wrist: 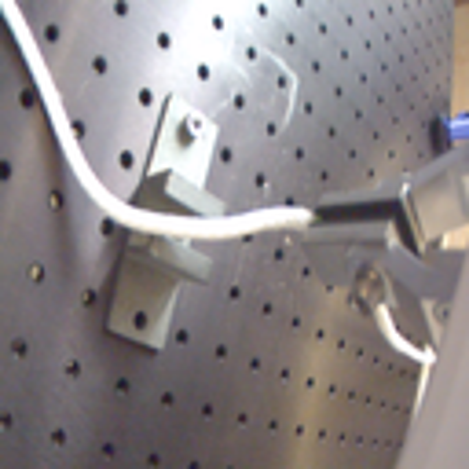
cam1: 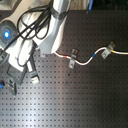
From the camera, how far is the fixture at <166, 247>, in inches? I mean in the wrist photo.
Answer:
6.0 in
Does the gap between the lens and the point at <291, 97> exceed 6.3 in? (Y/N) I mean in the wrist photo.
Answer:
Y
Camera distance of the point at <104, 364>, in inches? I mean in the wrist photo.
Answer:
6.5 in
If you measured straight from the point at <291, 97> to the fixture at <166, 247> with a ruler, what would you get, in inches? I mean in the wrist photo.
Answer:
4.8 in
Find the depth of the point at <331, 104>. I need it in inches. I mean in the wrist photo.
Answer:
10.1 in
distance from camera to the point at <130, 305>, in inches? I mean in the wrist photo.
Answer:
6.6 in
